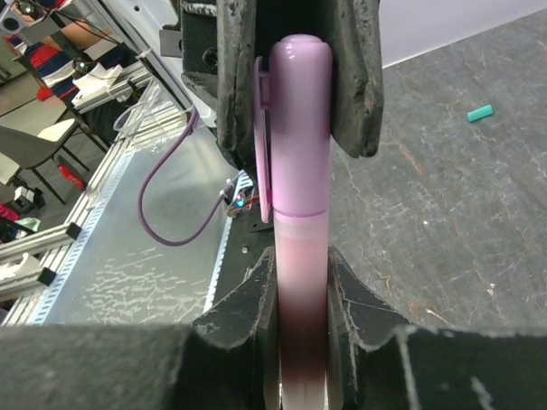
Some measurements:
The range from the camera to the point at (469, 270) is 374 mm.
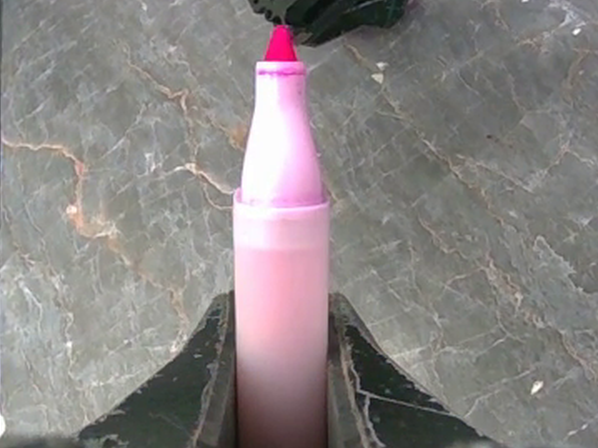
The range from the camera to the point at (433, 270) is 292 mm.
